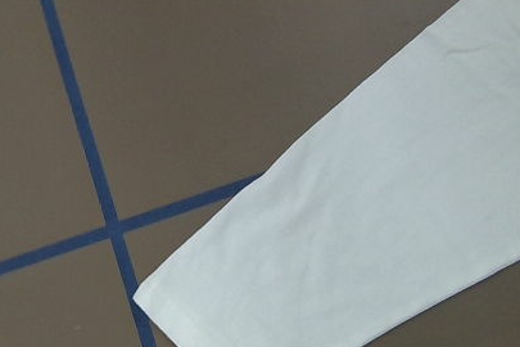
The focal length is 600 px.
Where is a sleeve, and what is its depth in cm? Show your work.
Position in the image: (426, 189)
Edge pixels: (353, 90), (501, 268)
Apparent size = sqrt((501 - 353)**2 + (268 - 90)**2) = 231 px
Physical size ~ 16.8 cm
Distance from the camera = focal length * physical size / apparent size = 600 * 16.8 / 231 = 43.6 cm
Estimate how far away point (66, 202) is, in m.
0.448
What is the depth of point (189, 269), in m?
0.436
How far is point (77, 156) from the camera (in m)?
0.454
